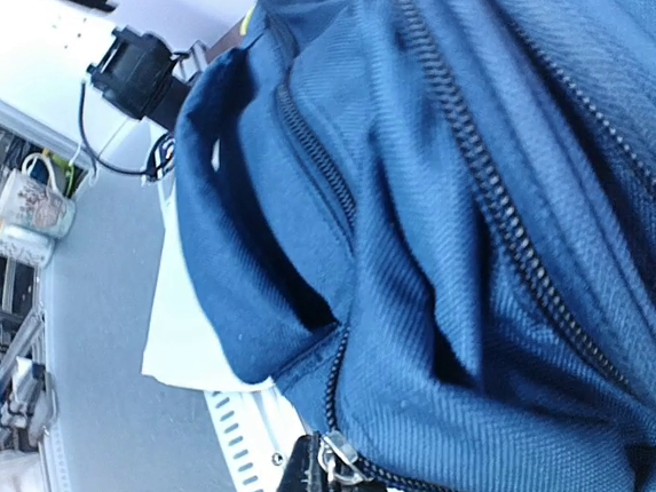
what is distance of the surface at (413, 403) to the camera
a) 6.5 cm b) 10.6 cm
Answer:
a
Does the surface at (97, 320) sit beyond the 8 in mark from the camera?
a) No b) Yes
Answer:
b
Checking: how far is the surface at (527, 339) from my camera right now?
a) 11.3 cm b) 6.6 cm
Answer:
b
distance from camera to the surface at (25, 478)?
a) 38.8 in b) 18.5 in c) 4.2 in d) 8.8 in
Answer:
b
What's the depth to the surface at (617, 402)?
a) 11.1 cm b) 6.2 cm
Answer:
b
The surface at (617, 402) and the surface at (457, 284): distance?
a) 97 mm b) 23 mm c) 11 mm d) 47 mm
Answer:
d
